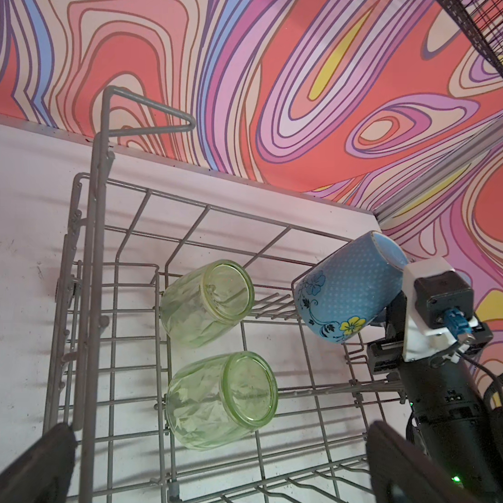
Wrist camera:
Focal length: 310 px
1. Advance the TCP 8 centimeters along its approach direction: would it remain short of the green tumbler at column 222, row 392?
yes
2. Checking alignment with the light blue handled mug: does the arm go left or right?
right
3. Is the light blue handled mug still farther away than 15 centimeters along the line the tool tip is pointing?
yes
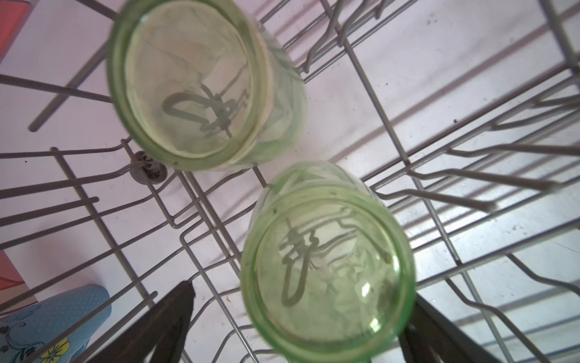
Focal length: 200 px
4. Advance the TCP 5.6 centimeters along its approach direction: would it remain short of the blue flowered mug?
yes
5. Checking alignment with the blue flowered mug: does the arm go left or right?
left
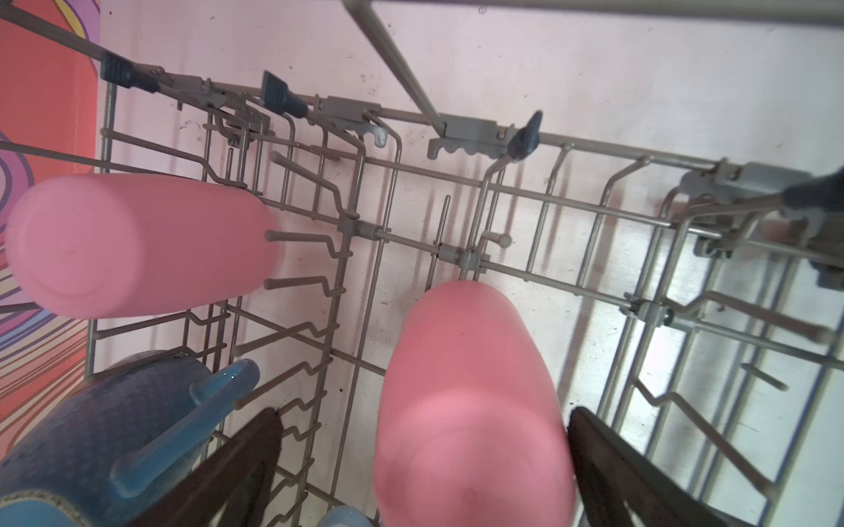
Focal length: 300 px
6. Advance the TCP 9.2 centimeters along its approach direction: would it remain short of the pink tumbler at column 121, row 244?
no
7. Checking alignment with the pink tumbler at column 121, row 244: does the arm go left or right?
left
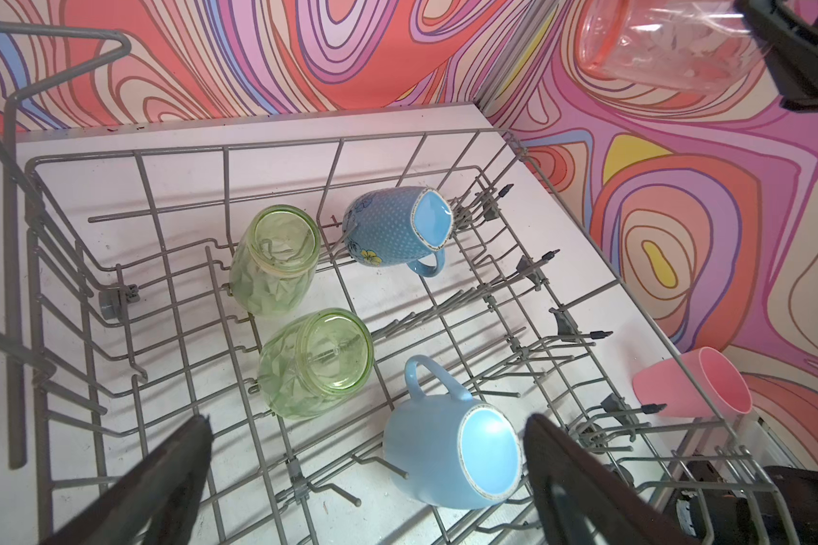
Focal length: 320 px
8. Advance the TCP 10 centimeters along its approach direction: would it remain short of the patterned blue mug at column 397, row 222?
yes
9. Checking alignment with the patterned blue mug at column 397, row 222: does the arm go left or right?
right
